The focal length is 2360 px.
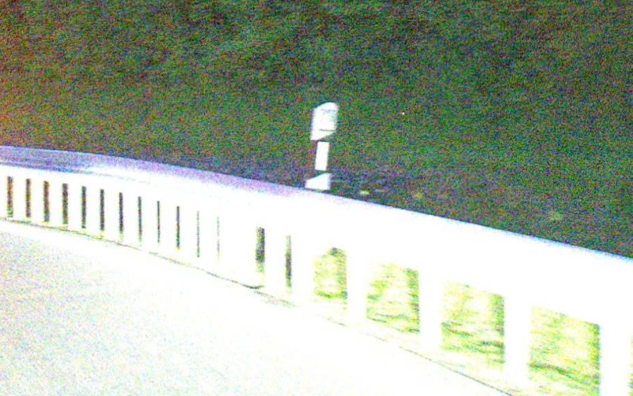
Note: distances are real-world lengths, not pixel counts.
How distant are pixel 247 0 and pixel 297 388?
1943cm

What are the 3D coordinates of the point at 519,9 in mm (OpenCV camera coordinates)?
(1867, -1721, 21833)

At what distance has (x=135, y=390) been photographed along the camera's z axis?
38.6 feet

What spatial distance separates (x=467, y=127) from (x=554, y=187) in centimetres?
433

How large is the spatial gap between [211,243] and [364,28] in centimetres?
821

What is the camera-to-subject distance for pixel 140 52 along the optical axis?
31.5 metres

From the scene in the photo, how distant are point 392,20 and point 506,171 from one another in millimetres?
7117

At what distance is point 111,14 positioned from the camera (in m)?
32.4

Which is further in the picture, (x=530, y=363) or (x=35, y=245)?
(x=35, y=245)

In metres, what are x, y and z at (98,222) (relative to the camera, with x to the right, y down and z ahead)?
(-2.08, 0.23, 22.41)

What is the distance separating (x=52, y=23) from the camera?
1335 inches

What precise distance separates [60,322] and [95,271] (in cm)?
366

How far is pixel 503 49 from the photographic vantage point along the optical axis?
22110mm

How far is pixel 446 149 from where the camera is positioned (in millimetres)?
19896

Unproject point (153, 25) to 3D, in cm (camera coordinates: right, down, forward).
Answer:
(-217, -228, 3138)

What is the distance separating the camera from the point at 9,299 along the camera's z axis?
1641 centimetres

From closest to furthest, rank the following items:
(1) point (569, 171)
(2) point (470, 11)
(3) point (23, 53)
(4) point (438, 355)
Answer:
(4) point (438, 355) < (1) point (569, 171) < (2) point (470, 11) < (3) point (23, 53)

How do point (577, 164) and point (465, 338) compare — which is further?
point (577, 164)

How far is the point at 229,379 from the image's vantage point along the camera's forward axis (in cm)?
1217

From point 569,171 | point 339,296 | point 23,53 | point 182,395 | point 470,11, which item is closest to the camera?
point 182,395

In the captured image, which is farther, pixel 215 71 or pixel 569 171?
pixel 215 71

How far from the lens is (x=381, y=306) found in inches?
563

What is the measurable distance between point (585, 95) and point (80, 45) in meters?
13.5
